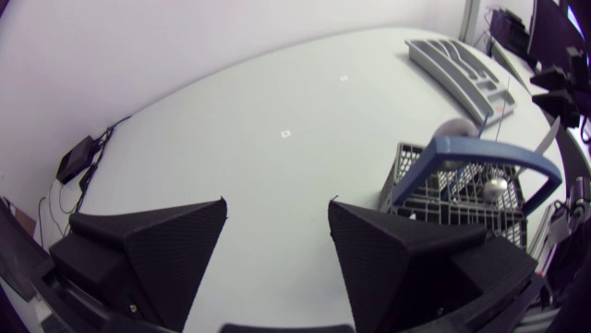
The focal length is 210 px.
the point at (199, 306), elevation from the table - 0.0 centimetres.
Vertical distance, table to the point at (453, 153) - 20.9 centimetres.
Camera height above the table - 31.9 centimetres.
